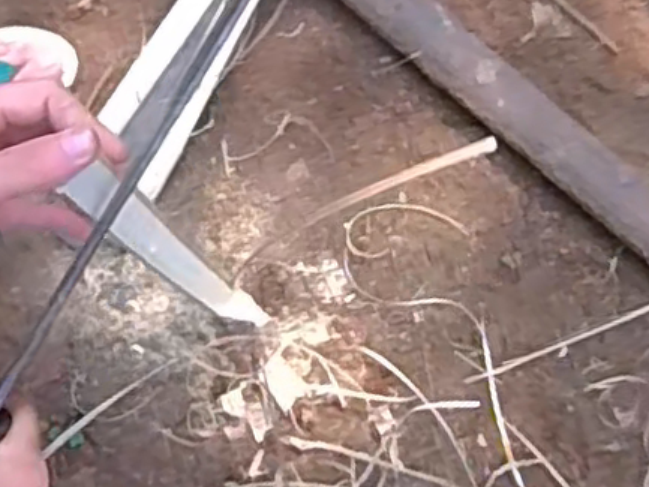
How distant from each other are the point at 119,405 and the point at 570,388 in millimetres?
387

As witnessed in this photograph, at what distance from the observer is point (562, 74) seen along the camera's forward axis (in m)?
0.884

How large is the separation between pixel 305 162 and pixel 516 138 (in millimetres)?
192

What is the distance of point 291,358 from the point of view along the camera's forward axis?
795mm

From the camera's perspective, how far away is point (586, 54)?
891 mm

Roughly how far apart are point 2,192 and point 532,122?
0.551 metres

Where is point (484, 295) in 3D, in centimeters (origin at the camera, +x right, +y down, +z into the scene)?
(14.2, 4.5, 83.1)

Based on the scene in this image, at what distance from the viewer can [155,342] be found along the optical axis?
0.783 meters

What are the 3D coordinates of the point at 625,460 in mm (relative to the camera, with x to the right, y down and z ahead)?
(257, 183, 822)

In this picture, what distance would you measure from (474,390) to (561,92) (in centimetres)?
29.7

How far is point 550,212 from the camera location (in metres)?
0.856

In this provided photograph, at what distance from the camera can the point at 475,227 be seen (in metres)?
0.847

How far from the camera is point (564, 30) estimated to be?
89.3 cm

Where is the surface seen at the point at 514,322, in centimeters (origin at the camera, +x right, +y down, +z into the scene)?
(16.7, 6.8, 82.8)

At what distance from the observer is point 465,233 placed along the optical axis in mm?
845

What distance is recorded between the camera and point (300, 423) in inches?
30.67
